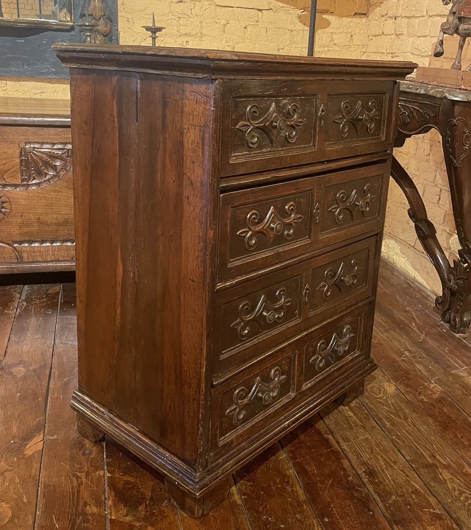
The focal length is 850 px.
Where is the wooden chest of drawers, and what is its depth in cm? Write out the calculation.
Position in the image: (224, 248)
Edges: (189, 512), (249, 54)
Size in the image = sqrt((249 - 189)^2 + (512 - 54)^2) = 462 px
Physical size ≈ 109.8 cm
Distance = focal length * physical size / size in the image = 850 * 109.8 / 462 = 202.0 cm
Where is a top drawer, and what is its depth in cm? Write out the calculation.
Position in the image: (302, 122)
Edges: (222, 130), (391, 113)
Size in the image = sqrt((391 - 222)^2 + (130 - 113)^2) = 170 px
Physical size ≈ 39.4 cm
Distance = focal length * physical size / size in the image = 850 * 39.4 / 170 = 197.0 cm
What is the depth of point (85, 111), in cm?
201.3
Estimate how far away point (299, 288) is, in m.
2.170
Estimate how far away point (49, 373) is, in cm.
267.4
